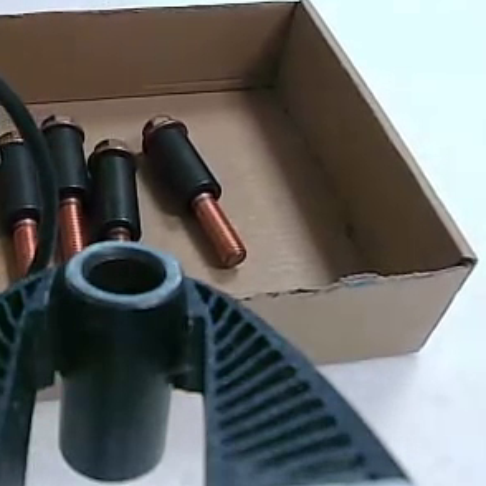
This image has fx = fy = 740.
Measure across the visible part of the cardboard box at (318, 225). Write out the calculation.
Actual size ≈ 17.4 cm
Opposite edges: (127, 10), (423, 343)
Apparent size = √((423 − 127)² + (343 − 10)²) = 446 px
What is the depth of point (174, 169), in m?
0.296
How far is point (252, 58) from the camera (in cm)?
34.3
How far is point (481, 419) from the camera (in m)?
0.245
